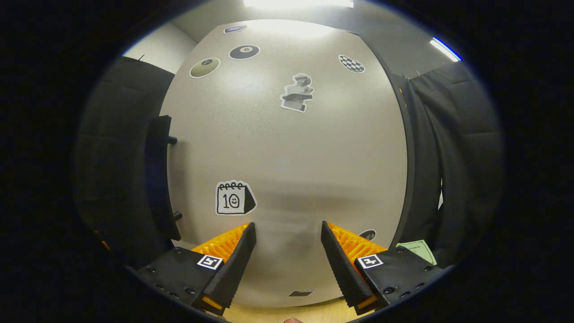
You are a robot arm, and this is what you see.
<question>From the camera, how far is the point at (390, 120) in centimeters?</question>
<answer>16.4 centimetres.</answer>
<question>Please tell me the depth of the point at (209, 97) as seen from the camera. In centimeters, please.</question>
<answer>13.3 centimetres.</answer>
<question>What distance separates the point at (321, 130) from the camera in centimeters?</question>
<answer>14.7 centimetres.</answer>
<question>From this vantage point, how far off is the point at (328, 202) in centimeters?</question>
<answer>14.5 centimetres.</answer>
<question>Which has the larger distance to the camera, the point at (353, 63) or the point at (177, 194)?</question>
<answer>The point at (353, 63).</answer>
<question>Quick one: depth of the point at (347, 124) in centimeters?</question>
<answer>15.2 centimetres.</answer>
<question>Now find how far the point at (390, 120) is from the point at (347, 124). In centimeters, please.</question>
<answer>8.6 centimetres.</answer>
